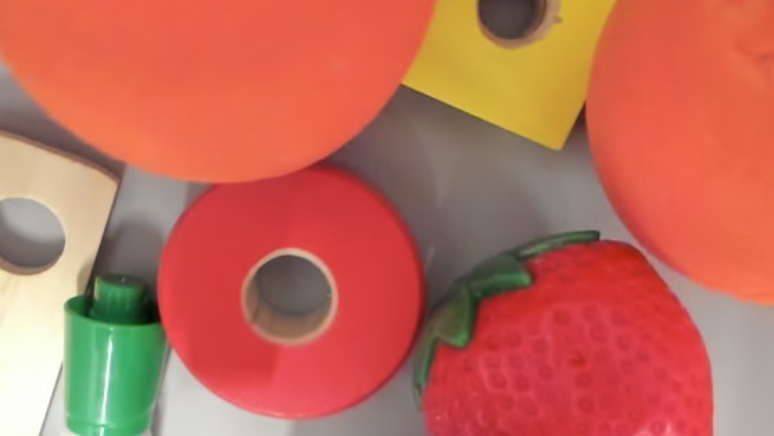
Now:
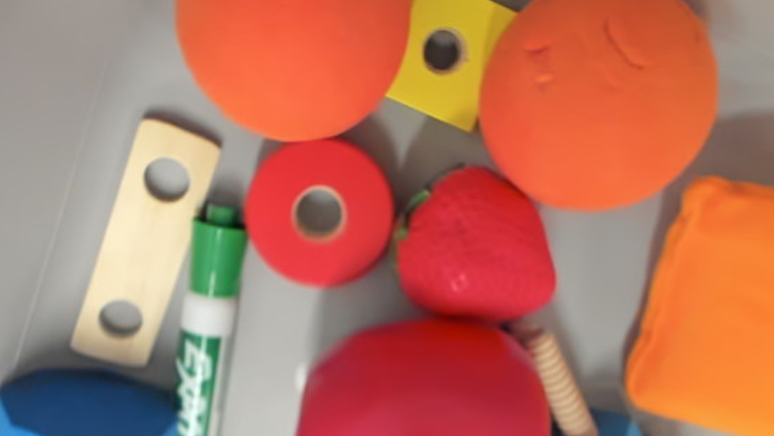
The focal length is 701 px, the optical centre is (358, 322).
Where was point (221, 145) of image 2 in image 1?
[119, 173]
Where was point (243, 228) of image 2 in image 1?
[157, 320]
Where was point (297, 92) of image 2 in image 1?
[226, 71]
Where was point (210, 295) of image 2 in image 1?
[100, 435]
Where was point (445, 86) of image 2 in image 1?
[516, 67]
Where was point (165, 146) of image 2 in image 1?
[16, 179]
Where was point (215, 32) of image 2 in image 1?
out of view
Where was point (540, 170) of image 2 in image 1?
[738, 233]
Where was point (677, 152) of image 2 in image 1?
out of view
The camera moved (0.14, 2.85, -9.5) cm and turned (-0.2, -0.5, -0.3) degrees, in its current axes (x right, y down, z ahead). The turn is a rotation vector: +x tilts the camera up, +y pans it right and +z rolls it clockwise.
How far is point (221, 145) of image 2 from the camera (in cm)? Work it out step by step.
Match in image 1: (119, 173)
Lens distortion: small
Without the rotation = (119, 173) rotated by (0.2, 0.5, 0.3) degrees = (126, 170)
Parallax in x = 126 - 221 = -95 px
Pixels from centre = 126 - 358 = -232 px
Depth = (focal length × move right - pixels from centre × move ahead) / parallax = (701 × 0.14 - (-232) × (-9.5)) / (-95) = (98.14 - 2204) / (-95) = -2105.86 / (-95) = 22.2 cm
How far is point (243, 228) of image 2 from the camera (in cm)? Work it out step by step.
Match in image 1: (157, 320)
Lens distortion: small
Without the rotation = (157, 320) rotated by (0.2, 0.5, 0.3) degrees = (164, 317)
Parallax in y = 317 - 228 = 89 px
Pixels from centre = 317 - 322 = -5 px
Depth = (focal length × move down - pixels from centre × move ahead) / parallax = (701 × 2.85 - (-5) × (-9.5)) / 89 = (1997.85 - 47.5) / 89 = 1950.35 / 89 = 21.9 cm
